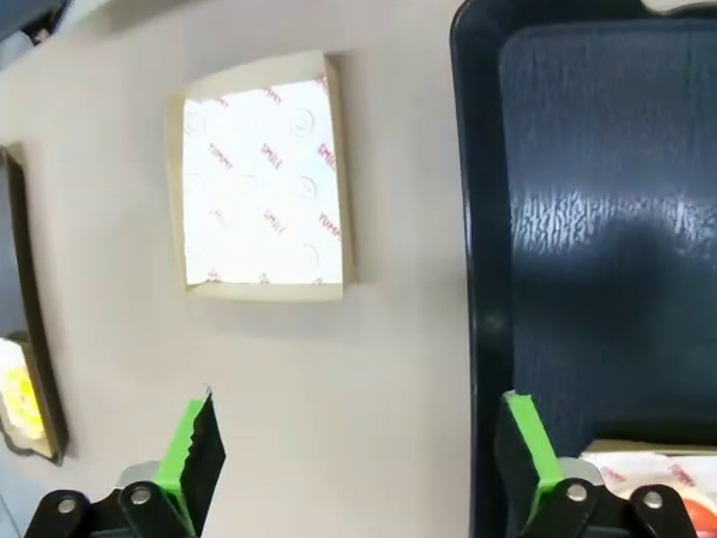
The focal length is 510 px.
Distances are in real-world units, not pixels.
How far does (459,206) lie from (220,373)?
0.734ft

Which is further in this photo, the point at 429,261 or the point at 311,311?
the point at 311,311

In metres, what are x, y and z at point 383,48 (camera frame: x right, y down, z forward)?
(0.015, -0.127, 0.278)

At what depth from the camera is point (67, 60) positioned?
1.355ft

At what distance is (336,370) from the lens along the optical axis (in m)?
0.331

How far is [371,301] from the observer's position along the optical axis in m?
0.311

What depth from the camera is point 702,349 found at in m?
0.224

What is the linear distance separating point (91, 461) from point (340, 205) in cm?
45.7

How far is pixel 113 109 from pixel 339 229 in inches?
9.55

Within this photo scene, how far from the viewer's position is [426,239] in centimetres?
28.8

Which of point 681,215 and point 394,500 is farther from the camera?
point 394,500

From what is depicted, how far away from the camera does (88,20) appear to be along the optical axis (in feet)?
1.284

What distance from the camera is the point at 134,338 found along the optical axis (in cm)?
42.4

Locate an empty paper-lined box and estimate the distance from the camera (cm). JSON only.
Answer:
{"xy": [263, 189], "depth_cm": 32.4}

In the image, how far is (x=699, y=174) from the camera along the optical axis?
8.34 inches

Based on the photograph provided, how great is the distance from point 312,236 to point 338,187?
3.6 cm

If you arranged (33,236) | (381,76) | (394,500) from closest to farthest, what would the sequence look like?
(381,76)
(394,500)
(33,236)

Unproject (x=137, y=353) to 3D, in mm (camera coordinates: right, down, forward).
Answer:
(-198, 76, 427)
